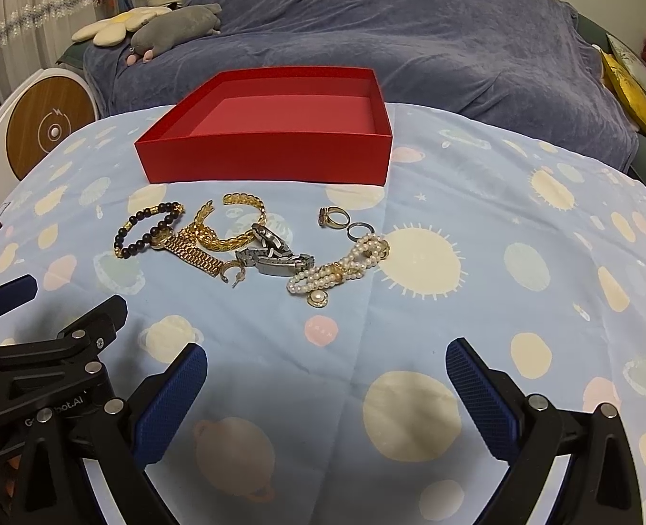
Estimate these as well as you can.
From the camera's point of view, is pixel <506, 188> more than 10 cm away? yes
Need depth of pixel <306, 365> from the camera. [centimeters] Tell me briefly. I'd estimate 15.2 cm.
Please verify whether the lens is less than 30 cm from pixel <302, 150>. yes
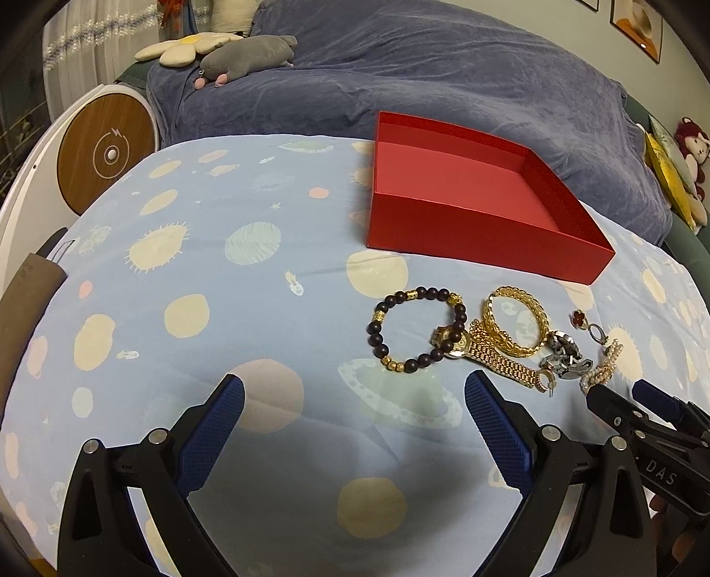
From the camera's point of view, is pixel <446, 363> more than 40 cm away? no
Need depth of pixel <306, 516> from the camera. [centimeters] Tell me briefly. I'd estimate 9.7 cm.
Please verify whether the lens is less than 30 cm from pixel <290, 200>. yes
